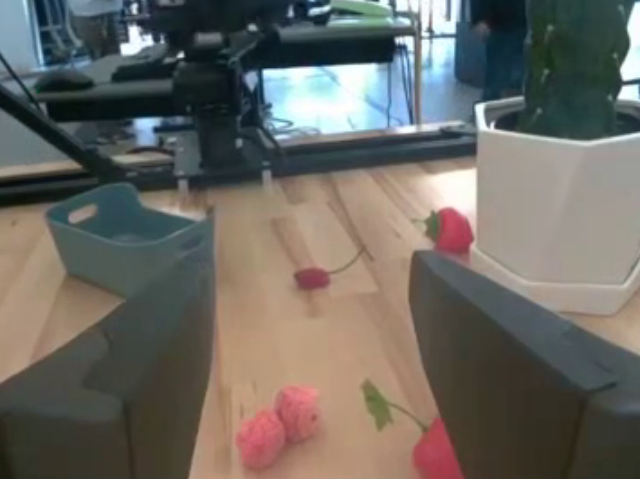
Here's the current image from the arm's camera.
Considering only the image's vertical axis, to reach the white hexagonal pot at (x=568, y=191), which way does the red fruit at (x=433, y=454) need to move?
up
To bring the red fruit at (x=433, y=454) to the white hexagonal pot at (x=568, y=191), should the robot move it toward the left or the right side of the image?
right
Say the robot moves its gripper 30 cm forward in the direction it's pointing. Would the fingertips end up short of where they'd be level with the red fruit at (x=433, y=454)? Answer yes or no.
no
